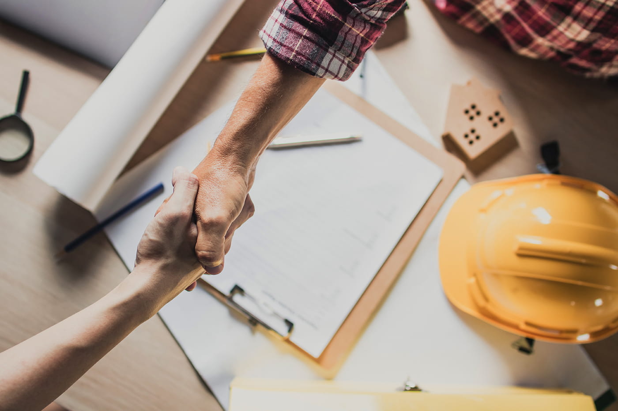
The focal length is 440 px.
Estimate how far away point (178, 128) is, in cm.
55.7
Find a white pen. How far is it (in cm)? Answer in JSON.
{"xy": [312, 140], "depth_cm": 54.9}
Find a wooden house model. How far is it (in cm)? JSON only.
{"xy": [477, 125], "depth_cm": 56.3}
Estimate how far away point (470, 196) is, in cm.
54.7
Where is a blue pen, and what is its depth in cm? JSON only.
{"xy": [110, 220], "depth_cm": 53.5}
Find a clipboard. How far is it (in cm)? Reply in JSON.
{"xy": [389, 264], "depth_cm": 54.3}
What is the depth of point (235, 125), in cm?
42.8
